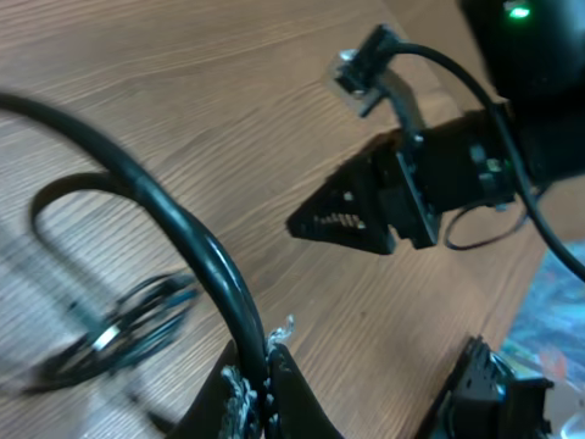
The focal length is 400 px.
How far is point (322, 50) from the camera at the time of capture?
0.712 metres

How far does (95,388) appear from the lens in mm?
353

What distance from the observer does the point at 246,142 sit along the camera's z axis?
0.548 meters

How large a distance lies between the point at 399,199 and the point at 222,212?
0.290 metres

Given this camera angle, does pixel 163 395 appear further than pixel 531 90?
Yes

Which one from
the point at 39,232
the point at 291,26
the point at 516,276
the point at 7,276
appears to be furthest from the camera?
the point at 516,276

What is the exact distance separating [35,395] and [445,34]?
0.935 meters

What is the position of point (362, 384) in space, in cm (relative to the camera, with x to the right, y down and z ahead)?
(9.0, 21.4, 51.8)

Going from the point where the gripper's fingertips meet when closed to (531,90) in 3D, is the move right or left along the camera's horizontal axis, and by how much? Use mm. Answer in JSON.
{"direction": "right", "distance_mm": 131}

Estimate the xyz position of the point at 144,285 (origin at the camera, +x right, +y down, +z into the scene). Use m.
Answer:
(-0.157, 0.070, 0.407)

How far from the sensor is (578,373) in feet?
3.480

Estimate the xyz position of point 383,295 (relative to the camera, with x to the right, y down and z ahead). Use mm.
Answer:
(131, 112, 590)

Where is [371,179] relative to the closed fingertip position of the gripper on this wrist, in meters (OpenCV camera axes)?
(0.056, -0.058, 0.154)

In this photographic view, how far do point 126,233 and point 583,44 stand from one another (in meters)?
0.397

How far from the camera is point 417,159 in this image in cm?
25.5

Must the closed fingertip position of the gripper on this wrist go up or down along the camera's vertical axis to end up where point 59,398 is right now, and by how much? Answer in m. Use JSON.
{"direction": "down", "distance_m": 0.125}

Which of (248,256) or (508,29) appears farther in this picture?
(248,256)

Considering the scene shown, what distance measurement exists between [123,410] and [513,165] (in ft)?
1.230

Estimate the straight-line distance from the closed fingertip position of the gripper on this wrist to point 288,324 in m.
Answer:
0.403

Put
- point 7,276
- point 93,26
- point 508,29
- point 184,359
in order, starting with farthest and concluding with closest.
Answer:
point 93,26
point 184,359
point 7,276
point 508,29

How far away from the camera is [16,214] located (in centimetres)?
36.3

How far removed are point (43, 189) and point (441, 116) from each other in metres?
0.758

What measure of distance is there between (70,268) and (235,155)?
0.822ft

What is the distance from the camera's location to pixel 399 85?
10.24 inches

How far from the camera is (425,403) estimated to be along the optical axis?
56.5 centimetres

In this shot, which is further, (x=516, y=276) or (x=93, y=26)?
(x=516, y=276)

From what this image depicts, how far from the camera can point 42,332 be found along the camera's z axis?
1.126 ft
